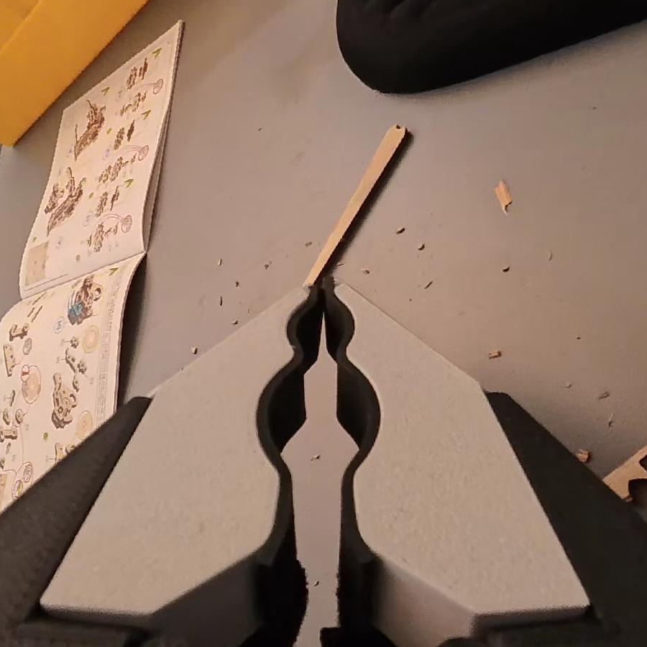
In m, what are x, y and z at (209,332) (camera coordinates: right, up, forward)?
(-0.050, -0.005, 0.255)

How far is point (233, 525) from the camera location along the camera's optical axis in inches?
2.90

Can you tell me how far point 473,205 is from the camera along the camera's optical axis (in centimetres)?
18.7

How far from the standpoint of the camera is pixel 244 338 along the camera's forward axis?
0.11 meters

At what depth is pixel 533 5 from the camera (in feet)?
0.57

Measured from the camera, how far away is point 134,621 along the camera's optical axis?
0.207 feet

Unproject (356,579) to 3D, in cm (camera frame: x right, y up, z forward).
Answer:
(0.4, -3.3, 7.4)

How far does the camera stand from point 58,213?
0.39m

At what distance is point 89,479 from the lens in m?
0.08

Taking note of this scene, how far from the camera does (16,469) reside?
12.99 inches

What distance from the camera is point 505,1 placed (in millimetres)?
179
